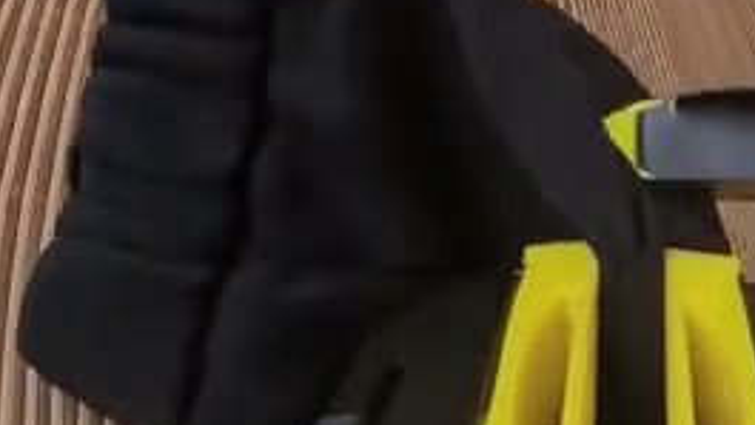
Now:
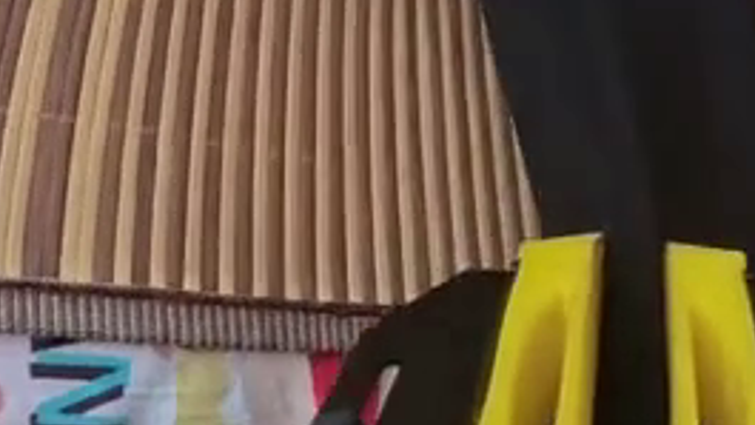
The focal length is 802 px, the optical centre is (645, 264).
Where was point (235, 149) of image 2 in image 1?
out of view
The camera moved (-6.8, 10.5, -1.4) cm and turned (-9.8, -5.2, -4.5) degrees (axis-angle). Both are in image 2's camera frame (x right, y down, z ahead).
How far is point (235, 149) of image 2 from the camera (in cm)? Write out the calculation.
Match in image 1: out of view, so can't triangulate
Depth by eye ≈ 21.7 cm
